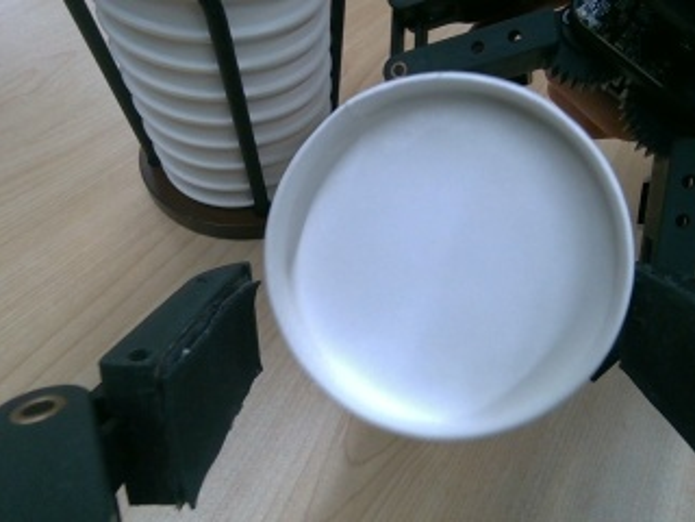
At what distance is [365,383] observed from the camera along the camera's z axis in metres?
0.095

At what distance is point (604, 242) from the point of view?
0.073 metres

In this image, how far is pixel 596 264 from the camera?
2.90 inches

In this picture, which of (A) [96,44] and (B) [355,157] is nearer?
(B) [355,157]

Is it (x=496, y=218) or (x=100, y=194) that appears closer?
(x=496, y=218)

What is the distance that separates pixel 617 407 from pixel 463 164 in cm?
17.2

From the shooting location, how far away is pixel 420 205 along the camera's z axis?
0.089m

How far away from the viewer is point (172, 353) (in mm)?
70

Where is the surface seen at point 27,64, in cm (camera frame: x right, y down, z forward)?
(-19.5, -12.1, 30.6)

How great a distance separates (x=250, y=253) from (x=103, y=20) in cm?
10.9

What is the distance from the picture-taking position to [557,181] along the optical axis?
7.4 cm

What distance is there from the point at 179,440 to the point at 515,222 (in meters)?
0.062

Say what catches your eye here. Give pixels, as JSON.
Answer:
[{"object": "black wire holder", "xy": [200, 214]}]

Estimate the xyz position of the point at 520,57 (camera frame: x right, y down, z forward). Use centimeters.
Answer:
(4.7, -5.6, 12.5)

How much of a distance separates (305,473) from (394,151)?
0.467ft

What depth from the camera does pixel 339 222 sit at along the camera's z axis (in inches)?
3.80

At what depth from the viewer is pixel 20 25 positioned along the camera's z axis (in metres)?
0.328

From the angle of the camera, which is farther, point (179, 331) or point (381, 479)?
point (381, 479)
